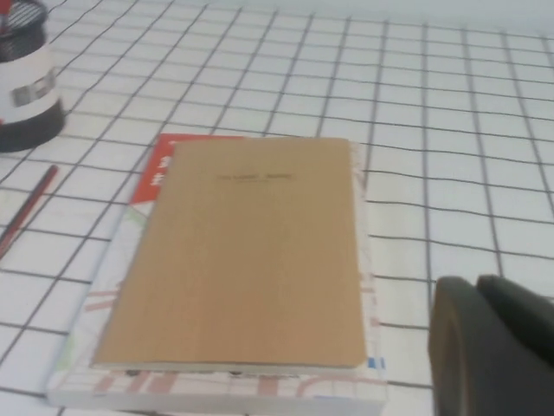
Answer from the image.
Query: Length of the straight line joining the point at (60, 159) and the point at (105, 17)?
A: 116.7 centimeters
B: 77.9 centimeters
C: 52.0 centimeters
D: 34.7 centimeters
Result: D
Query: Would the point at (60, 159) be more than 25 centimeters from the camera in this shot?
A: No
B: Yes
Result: B
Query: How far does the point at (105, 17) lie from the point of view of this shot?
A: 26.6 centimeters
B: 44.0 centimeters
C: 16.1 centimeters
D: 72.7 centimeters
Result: D
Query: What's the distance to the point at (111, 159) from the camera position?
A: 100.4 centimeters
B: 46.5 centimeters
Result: B
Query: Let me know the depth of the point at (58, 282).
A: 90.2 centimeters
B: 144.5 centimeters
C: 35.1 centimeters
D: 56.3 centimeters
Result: C
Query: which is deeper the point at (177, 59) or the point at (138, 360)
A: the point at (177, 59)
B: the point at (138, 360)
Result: A
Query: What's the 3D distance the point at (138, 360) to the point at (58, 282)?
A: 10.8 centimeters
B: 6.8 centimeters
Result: A
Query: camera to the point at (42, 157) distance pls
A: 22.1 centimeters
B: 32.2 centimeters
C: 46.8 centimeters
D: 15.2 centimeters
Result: C
